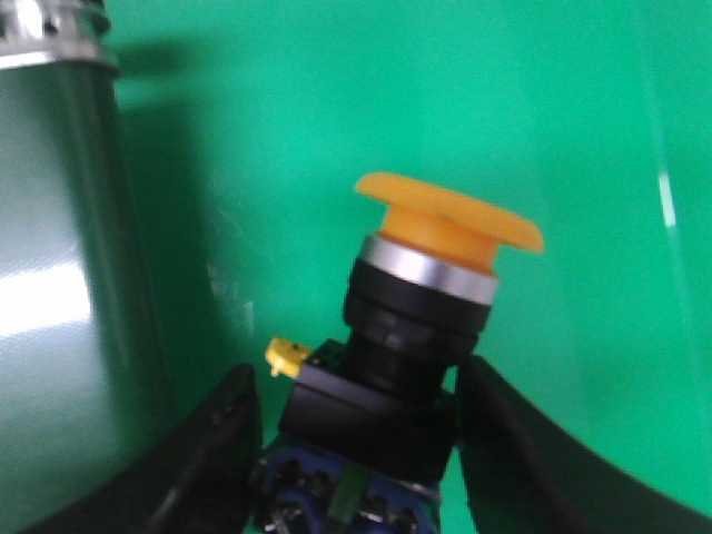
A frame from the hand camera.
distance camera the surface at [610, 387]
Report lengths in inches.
7.6 inches

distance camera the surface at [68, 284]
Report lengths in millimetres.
123 millimetres

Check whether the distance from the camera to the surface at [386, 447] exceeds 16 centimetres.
No

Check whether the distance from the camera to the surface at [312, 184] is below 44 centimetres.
Yes

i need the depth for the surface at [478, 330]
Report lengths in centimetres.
10.3 centimetres

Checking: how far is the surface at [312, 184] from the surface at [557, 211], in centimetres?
8.6 centimetres

